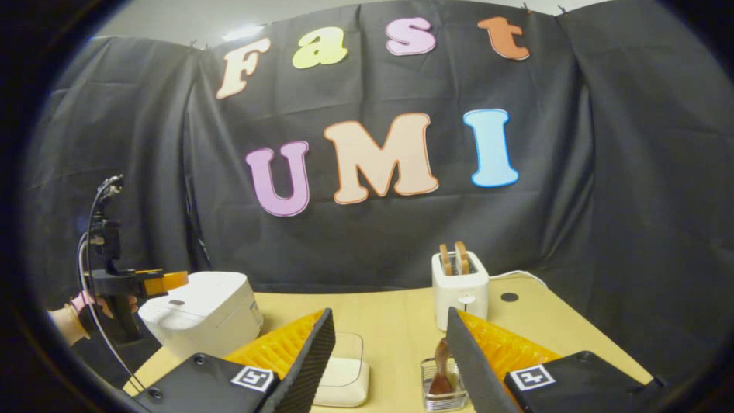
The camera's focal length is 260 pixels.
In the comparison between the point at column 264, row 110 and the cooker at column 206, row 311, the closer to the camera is the cooker at column 206, row 311.
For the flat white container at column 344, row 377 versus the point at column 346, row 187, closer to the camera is the flat white container at column 344, row 377.
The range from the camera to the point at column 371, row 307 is 71 cm.
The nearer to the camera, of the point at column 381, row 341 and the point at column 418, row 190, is the point at column 381, row 341.
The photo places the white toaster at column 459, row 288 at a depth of 48 cm.
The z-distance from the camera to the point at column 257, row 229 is 93 cm.
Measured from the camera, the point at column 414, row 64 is 79 cm away.
